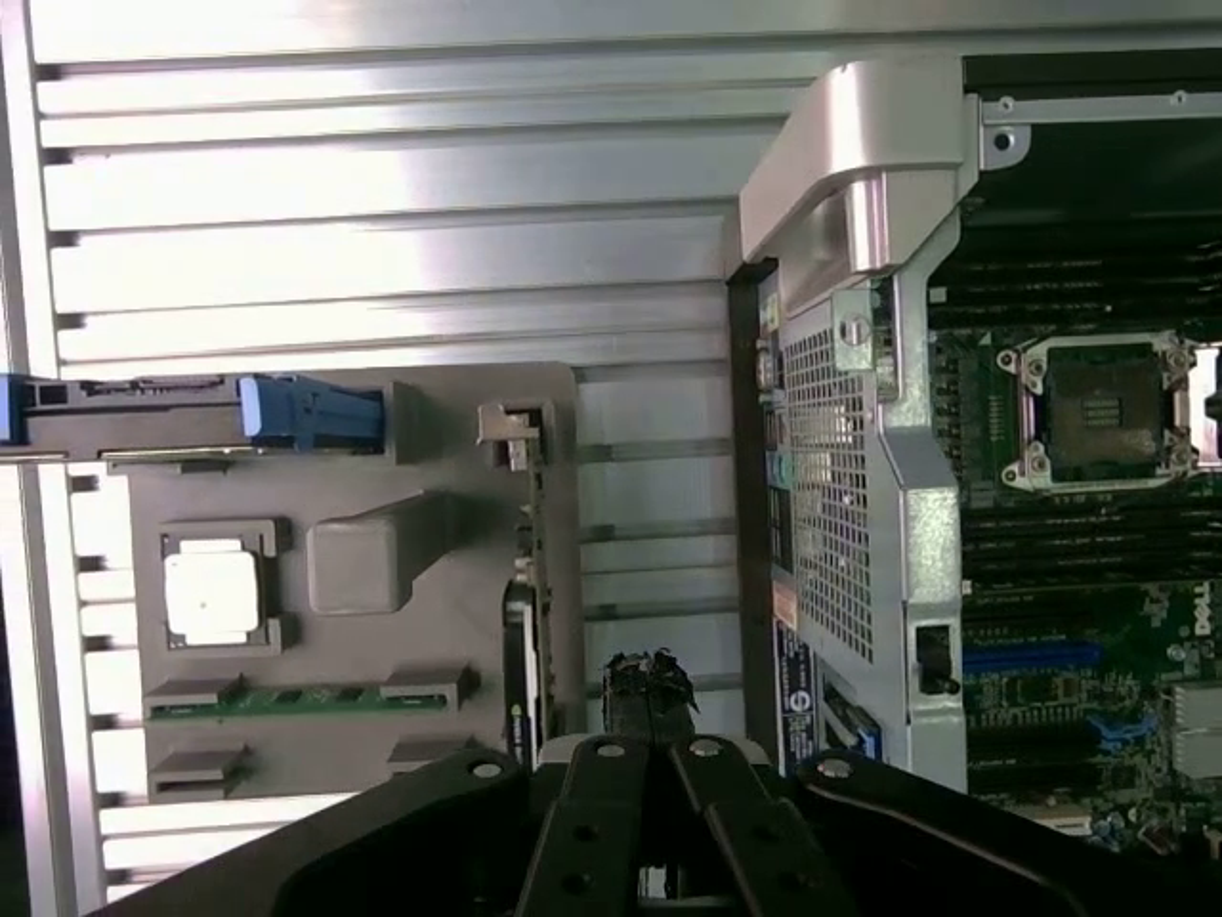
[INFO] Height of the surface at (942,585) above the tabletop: 6.2 inches
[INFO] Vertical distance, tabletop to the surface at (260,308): 0.0 inches
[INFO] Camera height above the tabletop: 14.5 inches
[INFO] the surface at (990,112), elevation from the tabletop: 6.3 inches
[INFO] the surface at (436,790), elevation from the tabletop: 10.8 inches
